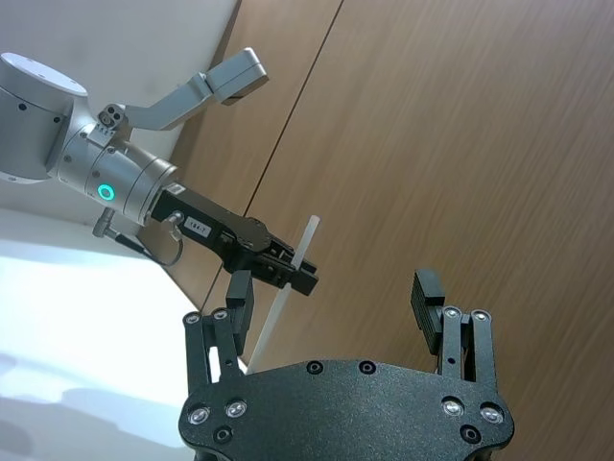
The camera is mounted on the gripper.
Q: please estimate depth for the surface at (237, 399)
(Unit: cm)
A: Around 11.1 cm
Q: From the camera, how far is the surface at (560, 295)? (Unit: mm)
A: Around 358 mm
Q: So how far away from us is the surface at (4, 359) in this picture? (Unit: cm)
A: Around 40.0 cm
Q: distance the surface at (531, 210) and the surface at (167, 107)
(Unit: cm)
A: Around 36.5 cm
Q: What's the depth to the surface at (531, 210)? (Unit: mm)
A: Around 393 mm
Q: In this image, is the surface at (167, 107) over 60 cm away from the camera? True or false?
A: False
